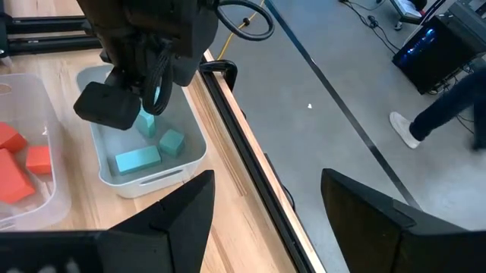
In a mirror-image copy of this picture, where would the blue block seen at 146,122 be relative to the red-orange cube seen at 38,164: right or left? Left.
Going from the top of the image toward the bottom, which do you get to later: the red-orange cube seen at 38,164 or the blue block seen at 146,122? The red-orange cube.
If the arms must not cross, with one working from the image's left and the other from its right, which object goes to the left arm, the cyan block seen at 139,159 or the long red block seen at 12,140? The long red block.
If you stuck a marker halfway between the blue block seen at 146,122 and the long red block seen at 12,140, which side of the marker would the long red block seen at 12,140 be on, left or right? Left.
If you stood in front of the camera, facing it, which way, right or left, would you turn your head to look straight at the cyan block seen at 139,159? Right.
